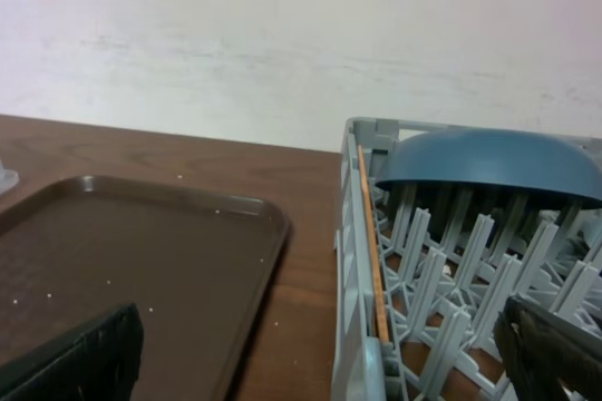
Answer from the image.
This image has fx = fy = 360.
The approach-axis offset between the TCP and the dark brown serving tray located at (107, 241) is 9.8 in.
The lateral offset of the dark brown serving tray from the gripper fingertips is 8.5 in left.
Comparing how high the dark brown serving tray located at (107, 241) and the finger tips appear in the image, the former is higher.
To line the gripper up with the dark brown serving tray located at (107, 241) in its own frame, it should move 8.5 in left and 4.9 in down.
